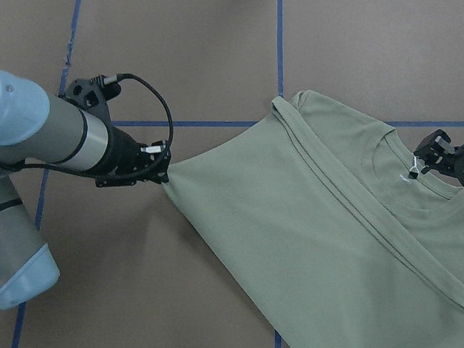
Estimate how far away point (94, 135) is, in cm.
59.7
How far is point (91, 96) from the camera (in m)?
0.67
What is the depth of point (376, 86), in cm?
91.8
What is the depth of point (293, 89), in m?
0.92
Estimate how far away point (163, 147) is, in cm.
71.1
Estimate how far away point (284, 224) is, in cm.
83.1
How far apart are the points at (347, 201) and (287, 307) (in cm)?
20.3
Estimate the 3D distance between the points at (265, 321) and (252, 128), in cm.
33.1
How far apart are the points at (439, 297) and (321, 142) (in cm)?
32.3
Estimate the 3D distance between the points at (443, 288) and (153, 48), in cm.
67.7
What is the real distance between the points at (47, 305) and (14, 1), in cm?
60.8
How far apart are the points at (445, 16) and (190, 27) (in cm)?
50.2
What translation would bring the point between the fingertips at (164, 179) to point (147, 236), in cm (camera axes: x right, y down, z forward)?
-3.3, 9.4, 1.8
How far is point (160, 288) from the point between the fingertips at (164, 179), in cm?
17.4
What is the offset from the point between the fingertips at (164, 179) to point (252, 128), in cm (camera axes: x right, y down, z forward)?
13.6, -9.0, 7.7
